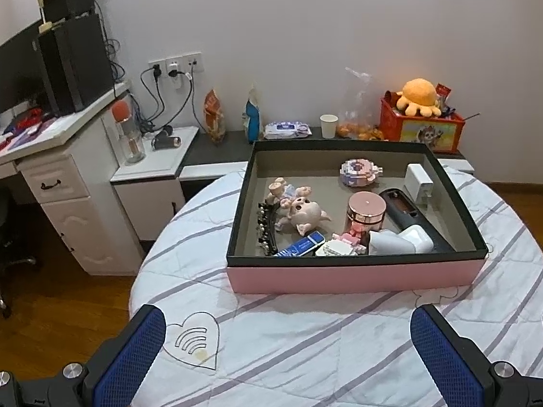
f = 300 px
Input: In a top-to-bottom list of what's in the photo, would the rose-gold jar be placed ahead of the white cup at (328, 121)?
Output: no
Input: Cutting a taut straight cable from the camera to each object, which object, the rose-gold jar or the white cup, gets the longer cable?
Output: the white cup
Input: If the white cup gets picked up only if it is not farther from the camera than the rose-gold jar, does the white cup get picked up?
Output: no
